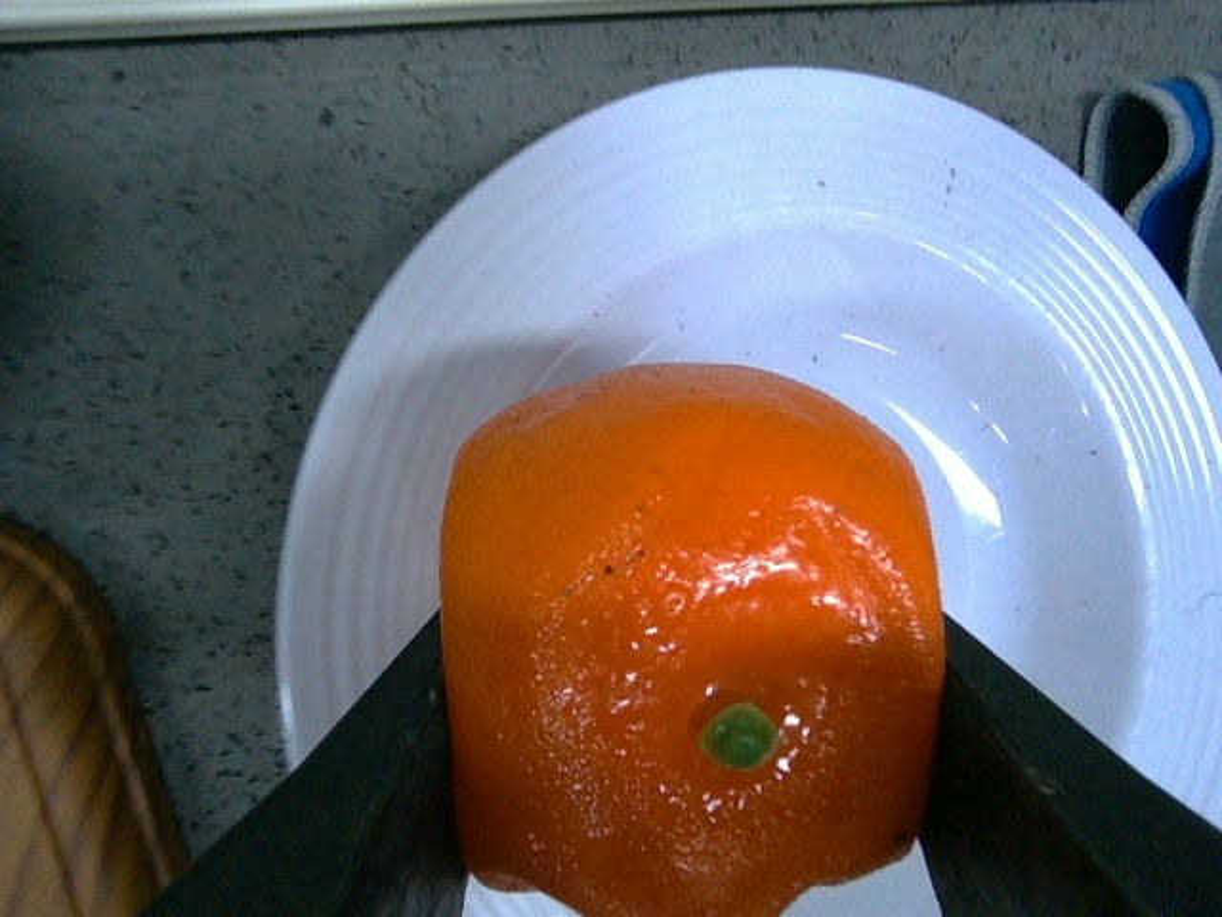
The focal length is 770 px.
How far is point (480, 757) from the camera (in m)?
0.075
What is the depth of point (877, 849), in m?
0.078
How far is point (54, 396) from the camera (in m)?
0.148
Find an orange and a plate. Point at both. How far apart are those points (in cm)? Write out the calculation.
Orange: pixel (694, 610), depth ≈ 7.2 cm
Plate: pixel (837, 230), depth ≈ 16.7 cm
Offset across the image ≈ 7.8 cm
Depth offset = 16.7 - 7.2 = 9.5 cm
Total distance = √(offset across the image² + depth offset²) = √(7.8² + 9.5²) = 12.3 cm
